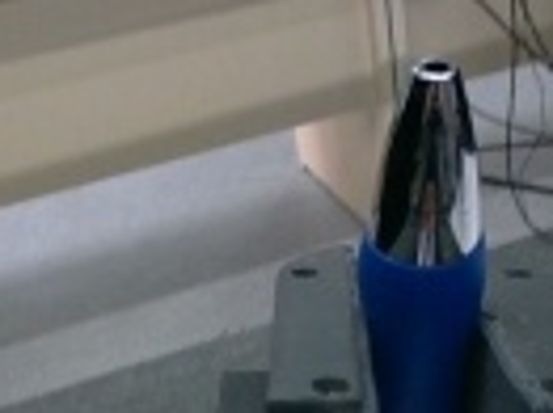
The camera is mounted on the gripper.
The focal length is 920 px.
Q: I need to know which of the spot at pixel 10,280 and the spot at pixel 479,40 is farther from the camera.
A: The spot at pixel 10,280
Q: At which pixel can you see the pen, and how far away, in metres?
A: 415,368, 0.09 m
